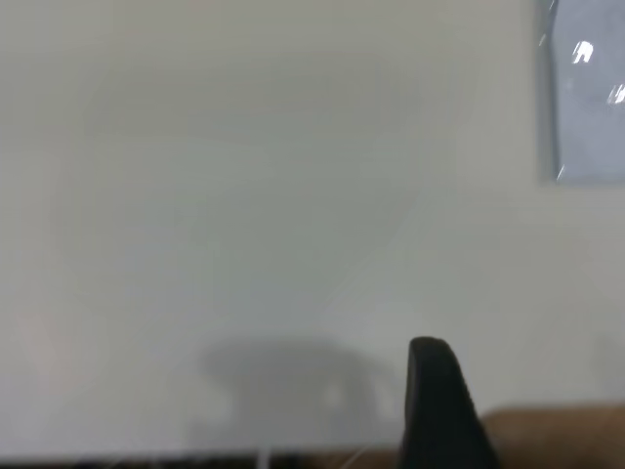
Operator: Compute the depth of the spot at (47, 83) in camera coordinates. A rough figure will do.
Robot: It's about 48 centimeters away.
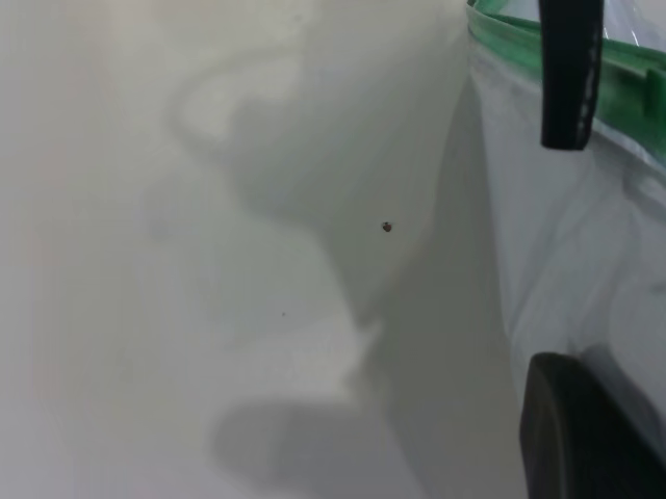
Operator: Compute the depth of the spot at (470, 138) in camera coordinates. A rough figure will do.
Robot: It's about 31 centimeters away.
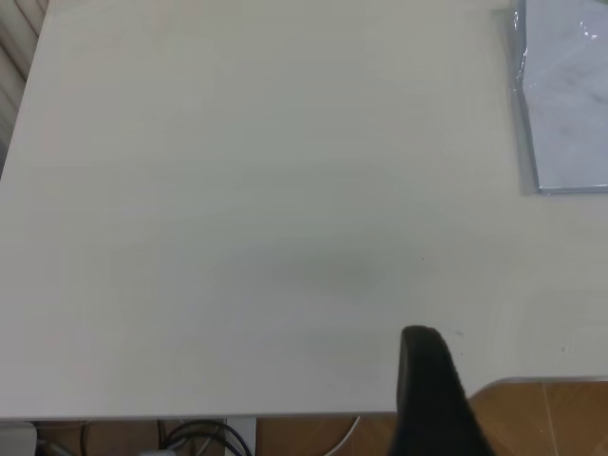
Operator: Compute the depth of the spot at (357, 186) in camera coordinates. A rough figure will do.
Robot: It's about 54 centimeters away.
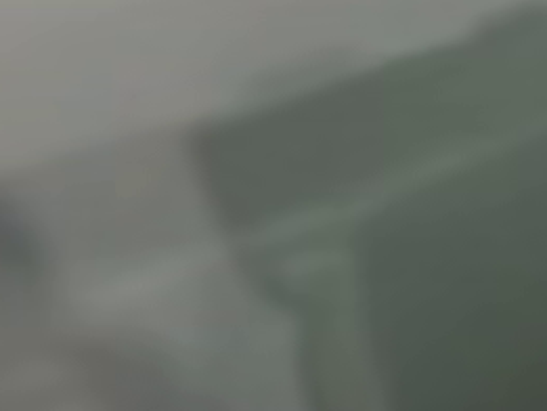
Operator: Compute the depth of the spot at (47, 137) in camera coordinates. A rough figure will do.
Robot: It's about 12 centimeters away.
